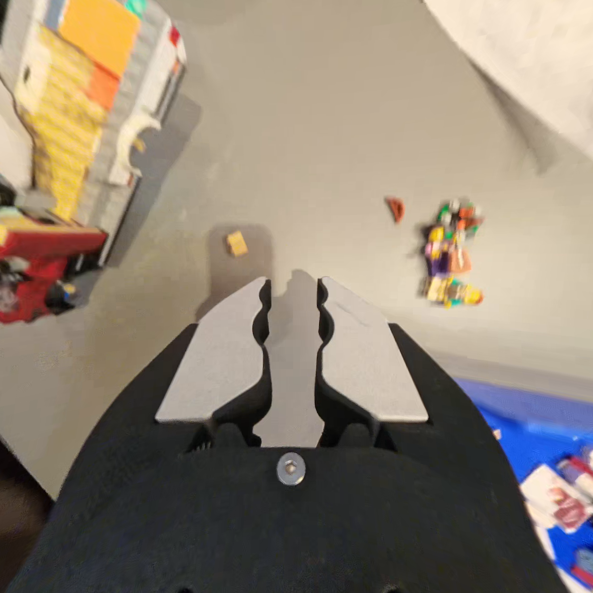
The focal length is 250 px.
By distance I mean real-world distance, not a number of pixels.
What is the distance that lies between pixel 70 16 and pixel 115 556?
7.68 inches

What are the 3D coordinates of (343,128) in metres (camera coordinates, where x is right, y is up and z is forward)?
(0.036, 0.129, 0.191)

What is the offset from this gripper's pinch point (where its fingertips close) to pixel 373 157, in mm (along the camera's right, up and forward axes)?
(61, 100, 49)

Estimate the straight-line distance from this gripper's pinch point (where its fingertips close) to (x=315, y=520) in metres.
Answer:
0.112

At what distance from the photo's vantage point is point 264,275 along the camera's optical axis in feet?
0.644

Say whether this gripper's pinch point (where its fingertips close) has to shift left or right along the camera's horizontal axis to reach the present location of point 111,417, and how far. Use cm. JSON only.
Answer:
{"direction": "left", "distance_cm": 4.6}

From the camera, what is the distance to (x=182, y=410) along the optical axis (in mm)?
65

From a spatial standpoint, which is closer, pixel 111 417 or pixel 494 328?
pixel 111 417

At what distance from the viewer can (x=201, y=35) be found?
0.183 metres

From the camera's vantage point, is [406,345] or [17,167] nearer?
[406,345]

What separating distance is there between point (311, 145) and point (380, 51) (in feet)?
0.286

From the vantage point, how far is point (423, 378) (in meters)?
0.073

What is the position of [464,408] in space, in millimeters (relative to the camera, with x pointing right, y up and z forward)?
(44, -29, 65)

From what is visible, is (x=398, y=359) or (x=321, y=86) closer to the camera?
(x=398, y=359)

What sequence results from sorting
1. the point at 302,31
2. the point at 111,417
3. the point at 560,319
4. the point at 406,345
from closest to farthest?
the point at 111,417
the point at 406,345
the point at 302,31
the point at 560,319

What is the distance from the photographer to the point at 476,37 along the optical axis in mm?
184

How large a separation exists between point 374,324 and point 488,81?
0.769ft

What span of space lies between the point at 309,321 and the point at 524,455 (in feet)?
0.699

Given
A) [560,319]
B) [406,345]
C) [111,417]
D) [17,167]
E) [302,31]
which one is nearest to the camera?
[111,417]

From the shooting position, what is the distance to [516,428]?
10.4 cm

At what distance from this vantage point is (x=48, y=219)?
0.129 meters

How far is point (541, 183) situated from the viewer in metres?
0.199

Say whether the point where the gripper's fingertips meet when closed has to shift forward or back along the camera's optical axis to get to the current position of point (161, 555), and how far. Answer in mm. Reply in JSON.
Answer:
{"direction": "back", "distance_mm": 105}

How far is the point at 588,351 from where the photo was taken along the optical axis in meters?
0.208

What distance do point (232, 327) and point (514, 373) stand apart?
0.791 feet

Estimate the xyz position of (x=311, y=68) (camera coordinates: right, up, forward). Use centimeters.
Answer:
(1.1, 17.1, 18.7)

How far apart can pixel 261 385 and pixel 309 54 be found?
238 millimetres
